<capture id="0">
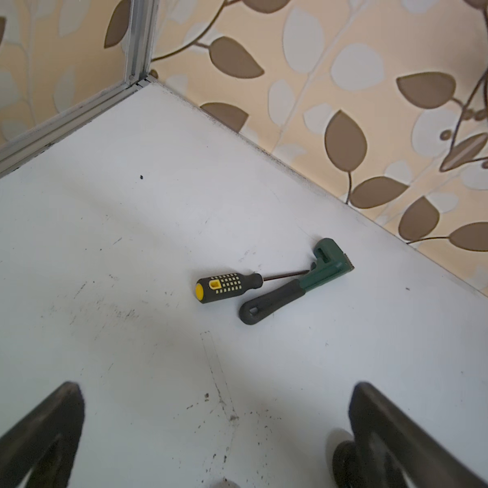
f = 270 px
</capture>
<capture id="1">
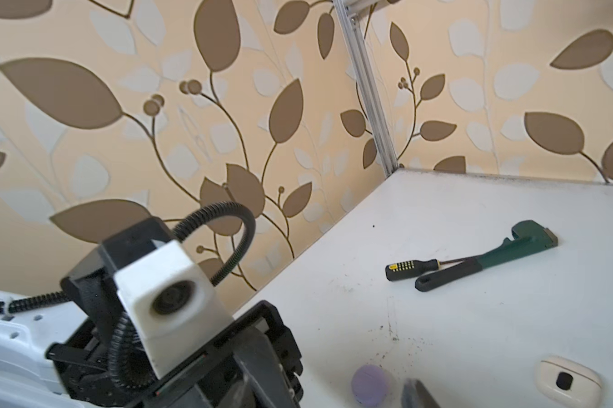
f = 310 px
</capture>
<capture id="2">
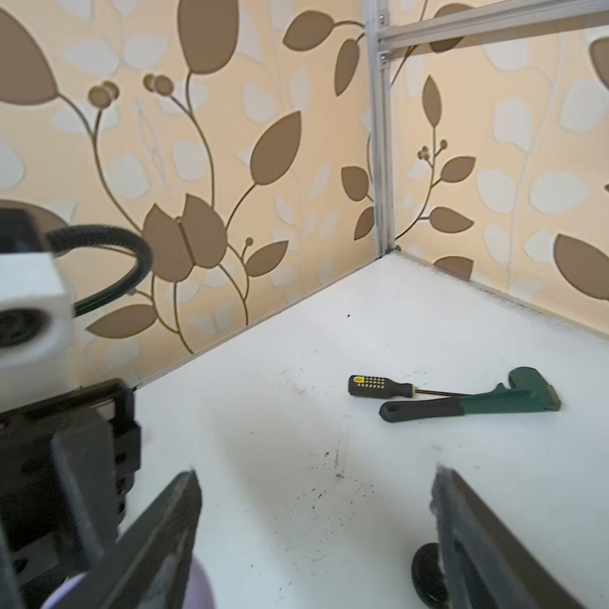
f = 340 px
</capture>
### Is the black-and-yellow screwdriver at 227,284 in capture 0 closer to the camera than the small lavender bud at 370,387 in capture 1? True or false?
true

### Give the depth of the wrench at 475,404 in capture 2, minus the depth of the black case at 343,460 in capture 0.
17.7 cm

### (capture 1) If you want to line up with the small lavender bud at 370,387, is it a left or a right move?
right

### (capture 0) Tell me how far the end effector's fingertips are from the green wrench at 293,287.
approx. 28.9 cm

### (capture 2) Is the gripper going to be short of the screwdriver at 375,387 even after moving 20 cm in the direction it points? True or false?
true

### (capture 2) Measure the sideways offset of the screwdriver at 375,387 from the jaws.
right 8.8 cm

